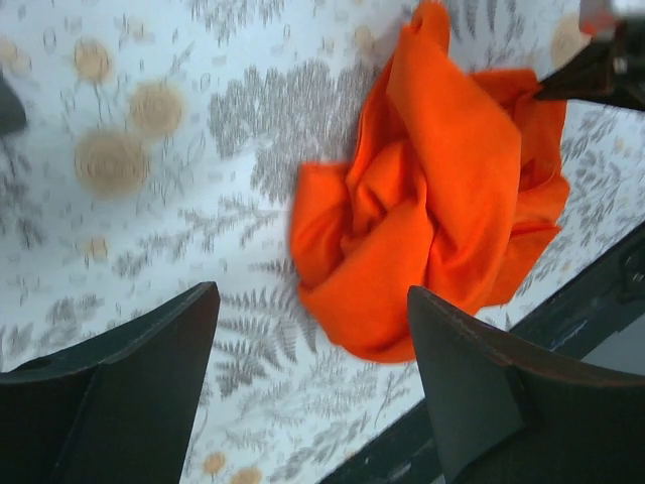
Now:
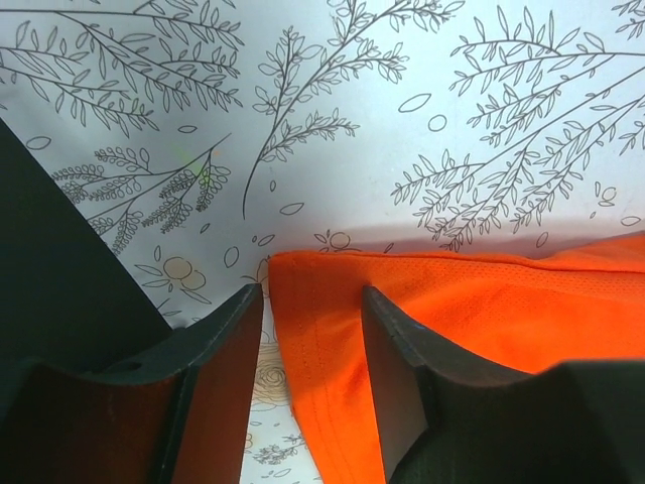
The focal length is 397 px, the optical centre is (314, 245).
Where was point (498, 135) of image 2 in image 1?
out of view
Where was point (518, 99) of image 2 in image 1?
out of view
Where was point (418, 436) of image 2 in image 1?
on the gripper
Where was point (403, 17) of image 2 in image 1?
out of view
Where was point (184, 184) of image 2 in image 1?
out of view
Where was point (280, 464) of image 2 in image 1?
[139, 277]
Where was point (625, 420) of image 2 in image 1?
on the gripper
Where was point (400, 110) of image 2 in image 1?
out of view
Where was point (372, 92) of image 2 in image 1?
out of view
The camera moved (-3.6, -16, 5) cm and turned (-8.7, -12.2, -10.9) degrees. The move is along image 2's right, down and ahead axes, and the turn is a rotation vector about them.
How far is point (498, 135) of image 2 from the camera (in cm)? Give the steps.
In image 1: out of view, so can't triangulate
Estimated depth: about 14.1 cm
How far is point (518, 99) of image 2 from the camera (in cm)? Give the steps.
In image 1: out of view, so can't triangulate
Estimated depth: about 13.5 cm
